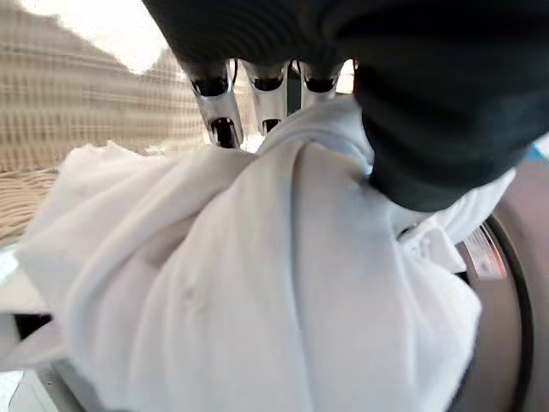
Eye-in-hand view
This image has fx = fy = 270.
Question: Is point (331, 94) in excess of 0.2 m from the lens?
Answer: no

